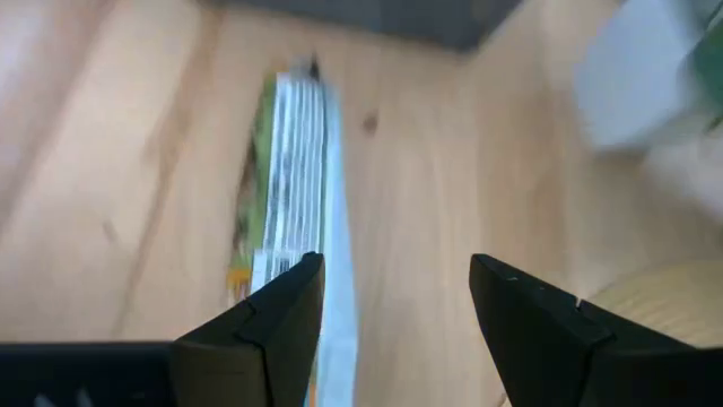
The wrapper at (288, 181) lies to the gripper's left.
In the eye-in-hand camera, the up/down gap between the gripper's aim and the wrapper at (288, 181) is 0.6 inches up.
